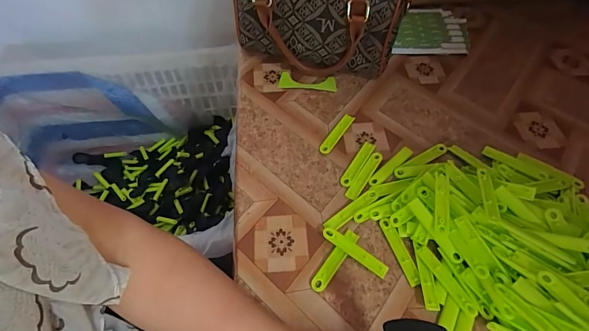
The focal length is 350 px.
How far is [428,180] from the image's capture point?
397 mm

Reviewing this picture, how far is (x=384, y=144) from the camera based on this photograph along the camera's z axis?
46.0cm

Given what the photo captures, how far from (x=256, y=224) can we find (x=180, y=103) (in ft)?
3.043

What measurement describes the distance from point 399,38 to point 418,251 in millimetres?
372

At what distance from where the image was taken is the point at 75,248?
0.762 feet

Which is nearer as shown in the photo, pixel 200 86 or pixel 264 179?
pixel 264 179

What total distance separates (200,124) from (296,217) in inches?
37.96

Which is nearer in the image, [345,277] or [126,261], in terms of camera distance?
[126,261]

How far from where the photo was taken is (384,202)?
40.1 cm

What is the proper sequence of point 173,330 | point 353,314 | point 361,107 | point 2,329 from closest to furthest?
1. point 2,329
2. point 173,330
3. point 353,314
4. point 361,107

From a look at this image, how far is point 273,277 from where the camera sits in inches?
14.17

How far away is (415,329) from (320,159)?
24.4 centimetres

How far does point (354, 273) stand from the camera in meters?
0.362

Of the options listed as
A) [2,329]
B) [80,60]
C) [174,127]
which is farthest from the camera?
[174,127]

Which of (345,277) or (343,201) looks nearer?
(345,277)

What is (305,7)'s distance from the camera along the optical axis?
1.512 ft

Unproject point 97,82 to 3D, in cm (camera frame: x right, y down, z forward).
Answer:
(-60.2, -25.2, 105.4)

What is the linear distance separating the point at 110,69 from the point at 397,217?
105.6 centimetres

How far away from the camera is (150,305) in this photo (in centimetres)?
29.3

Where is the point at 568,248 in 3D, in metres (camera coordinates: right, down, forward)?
(0.271, 0.082, 0.342)

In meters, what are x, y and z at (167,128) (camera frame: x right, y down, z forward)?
(-0.470, -0.137, 1.280)

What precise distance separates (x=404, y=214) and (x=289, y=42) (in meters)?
0.300

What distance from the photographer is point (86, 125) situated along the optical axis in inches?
50.47
